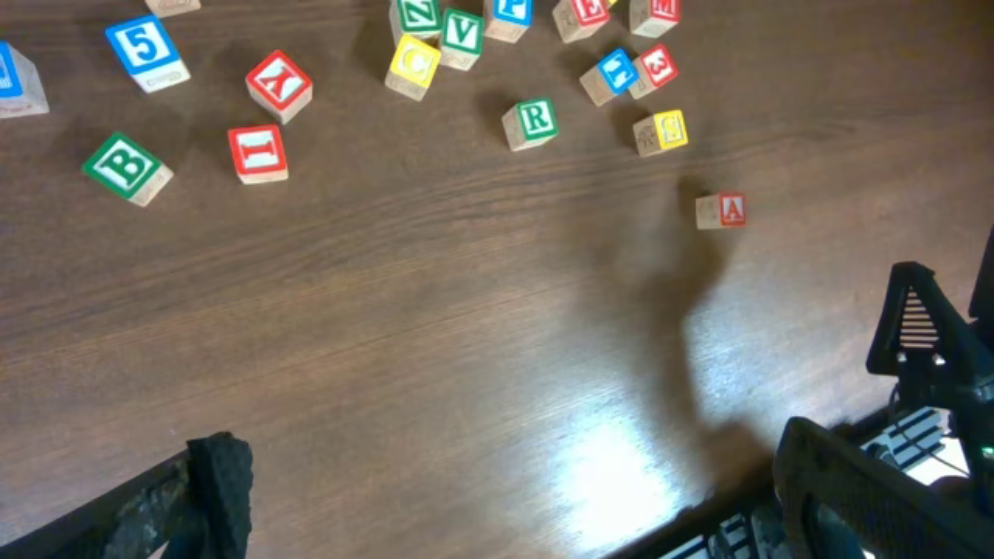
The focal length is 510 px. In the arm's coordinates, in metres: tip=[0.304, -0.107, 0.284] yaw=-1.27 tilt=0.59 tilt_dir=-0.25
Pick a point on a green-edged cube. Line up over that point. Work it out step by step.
Green-edged cube: pixel (121, 165)
Where the gripper would land: (362, 339)
Error right in the image ≈ -0.145 m
Error up in the image ≈ 0.107 m
Image right, in the arm's axes = (cos(yaw), sin(yaw)) = (cos(-1.27), sin(-1.27)) = (0.296, -0.955)
Image up, in the arm's axes = (-sin(yaw), cos(yaw)) = (0.955, 0.296)
Move = error right × image right + error up × image up = -0.145 × (0.296, -0.955) + 0.107 × (0.955, 0.296) = (0.059, 0.170) m
Goal = tip + move = (0.304, -0.107) + (0.059, 0.170) = (0.363, 0.063) m
Distance to move = √(0.059² + 0.170²) = 0.180 m
Lined up already (within 0.02 m)? 0.180 ≥ 0.02, so no
